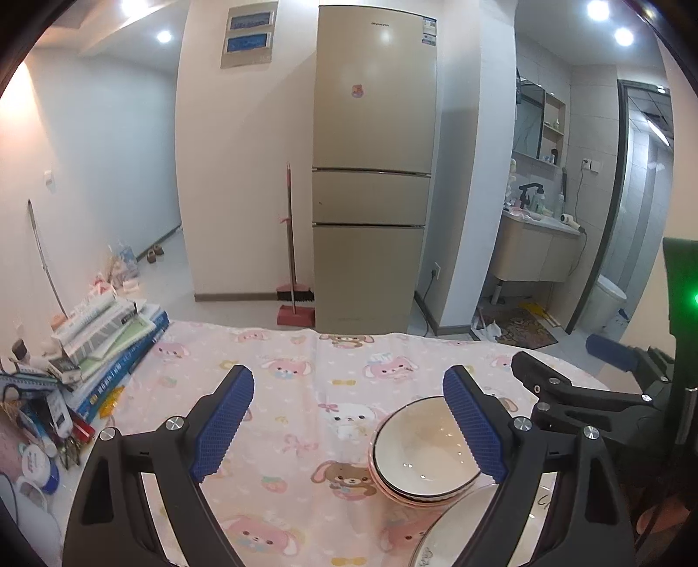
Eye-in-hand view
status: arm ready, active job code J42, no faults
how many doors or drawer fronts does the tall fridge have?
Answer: three
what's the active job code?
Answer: J42
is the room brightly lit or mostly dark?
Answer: brightly lit
Is the spot at x=392, y=186 at less than 3 ft from the camera? (yes/no)
Answer: No
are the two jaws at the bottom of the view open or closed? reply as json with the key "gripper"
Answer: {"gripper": "open"}
